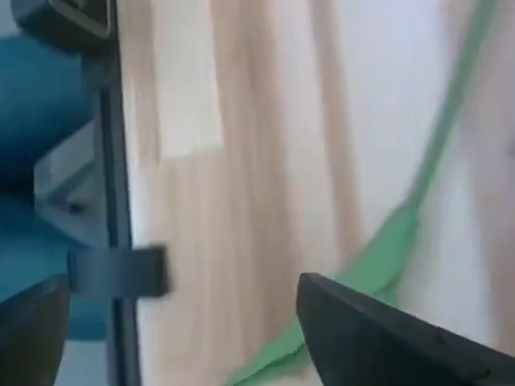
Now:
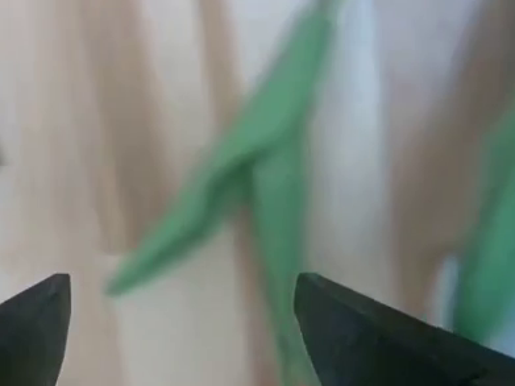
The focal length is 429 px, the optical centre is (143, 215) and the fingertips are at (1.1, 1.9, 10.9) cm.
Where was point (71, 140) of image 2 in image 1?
[230, 280]
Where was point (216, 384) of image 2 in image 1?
out of view
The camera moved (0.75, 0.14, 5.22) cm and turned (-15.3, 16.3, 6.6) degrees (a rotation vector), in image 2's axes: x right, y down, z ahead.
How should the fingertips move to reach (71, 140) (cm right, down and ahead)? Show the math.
Match in image 1: (230, 280)
Lens distortion: small
Corrected for the turn = (230, 280) rotated by (15.3, -16.3, -6.6) degrees = (106, 161)
Disparity in x = 106 - 71 = 35 px
Pixels from centre = 106 - 143 = -37 px
Depth = (focal length * move right - pixels from centre * move ahead) / disparity = (429 * 0.75 - (-37) * 5.22) / 35 = (321.75 - (-193.14)) / 35 = 514.89 / 35 = 14.7 cm
Right of the camera = (x - centre x) * depth / focal length = (71 - 143) * 14.7 / 429 = -2.5 cm
Down from the camera = (y - centre y) * depth / focal length = (140 - 215) * 14.7 / 429 = -2.6 cm
From the fingertips = (right, down, depth) - fingertips = (-2.5, -2.6, 14.7) - (1.1, 1.9, 10.9) = (-3.6, -4.5, 3.8) cm
Between the fingers? no
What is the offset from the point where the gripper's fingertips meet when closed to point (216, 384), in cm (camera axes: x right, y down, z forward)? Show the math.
Match in image 1: out of view, so can't triangulate
Depth by eye ≈ 14.2 cm
Right of the camera = (x - centre x) * depth / focal length = (216 - 143) * 14.2 / 429 = 2.4 cm
Down from the camera = (y - centre y) * depth / focal length = (384 - 215) * 14.2 / 429 = 5.6 cm
From the fingertips = (right, down, depth) - fingertips = (2.4, 5.6, 14.2) - (1.1, 1.9, 10.9) = (1.3, 3.7, 3.3) cm
Between the fingers? no
